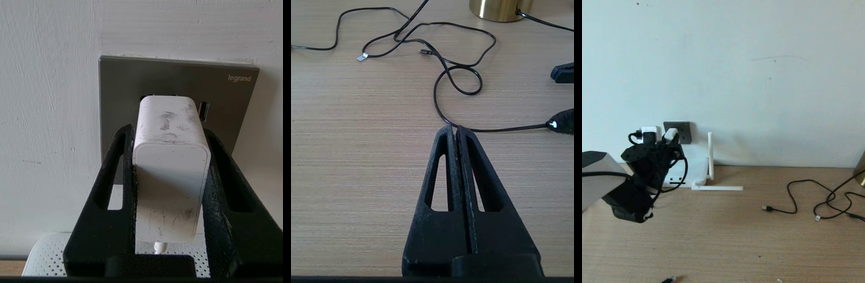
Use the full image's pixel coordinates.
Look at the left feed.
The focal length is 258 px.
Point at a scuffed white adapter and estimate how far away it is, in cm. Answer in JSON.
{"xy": [171, 157], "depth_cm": 9.7}
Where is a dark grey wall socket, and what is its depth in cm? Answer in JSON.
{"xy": [135, 83], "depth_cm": 14.3}
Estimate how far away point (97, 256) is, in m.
0.065
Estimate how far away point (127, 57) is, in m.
0.138
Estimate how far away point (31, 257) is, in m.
0.208
